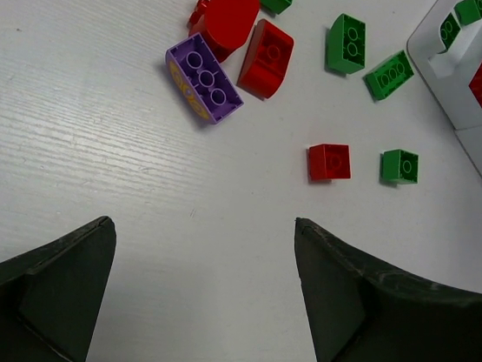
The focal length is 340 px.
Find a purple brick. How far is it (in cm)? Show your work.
Pixel: (196, 70)
Opposite edges: (178, 44), (225, 116)
Size in pixels = √((225 − 178)² + (116 − 44)²) = 86 px
True size ≈ 6.3 cm
Distance = focal length × true size ÷ size in pixels = 340 × 6.3 ÷ 86 = 24.9 cm
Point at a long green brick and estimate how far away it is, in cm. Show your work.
Pixel: (392, 74)
Opposite edges: (382, 64), (398, 87)
Size in pixels = √((398 − 382)² + (87 − 64)²) = 28 px
True size ≈ 3.2 cm
Distance = focal length × true size ÷ size in pixels = 340 × 3.2 ÷ 28 = 38.9 cm
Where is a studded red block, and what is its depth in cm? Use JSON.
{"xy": [225, 14], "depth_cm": 25.6}
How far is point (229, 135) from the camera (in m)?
0.287
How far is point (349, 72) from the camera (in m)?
0.345
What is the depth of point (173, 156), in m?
0.264
